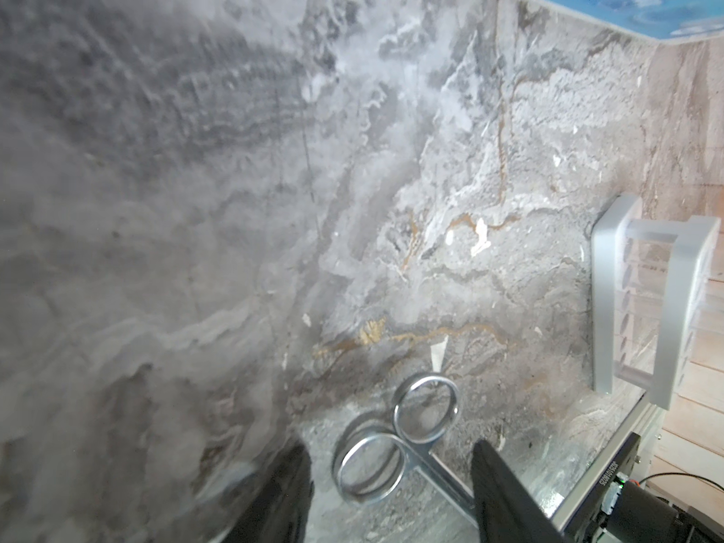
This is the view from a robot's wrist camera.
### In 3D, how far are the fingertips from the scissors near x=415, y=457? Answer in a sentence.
Distance from the claw tips to the scissors near x=415, y=457 is estimated at 0.044 metres.

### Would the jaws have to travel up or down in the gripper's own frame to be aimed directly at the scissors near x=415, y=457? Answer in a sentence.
In gripper coordinates, the vertical direction toward the scissors near x=415, y=457 is down.

